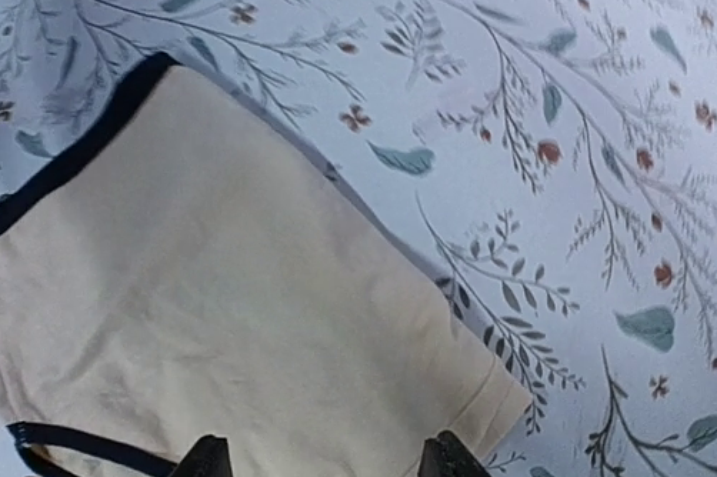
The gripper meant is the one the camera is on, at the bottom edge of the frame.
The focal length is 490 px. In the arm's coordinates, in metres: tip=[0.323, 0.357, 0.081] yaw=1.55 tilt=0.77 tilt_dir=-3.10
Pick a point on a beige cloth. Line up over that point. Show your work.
Beige cloth: at (194, 289)
Going straight down, the gripper lands at: (338, 419)
Gap right in the picture ≈ -0.055 m
Gap up in the picture ≈ 0.050 m
Picture right, in the arm's axes = (cos(yaw), sin(yaw)) = (cos(1.55), sin(1.55)) = (0.021, 1.000)
Picture up, in the arm's axes = (-sin(yaw), cos(yaw)) = (-1.000, 0.021)
Move = gap right · picture right + gap up · picture up = -0.055 · (0.021, 1.000) + 0.050 · (-1.000, 0.021) = (-0.051, -0.054) m
Target = tip + move = (0.323, 0.357) + (-0.051, -0.054) = (0.272, 0.303) m
Distance to move = √((-0.051)² + (-0.054)²) = 0.074 m
Already lined up (within 0.02 m)? 0.074 ≥ 0.02, so no
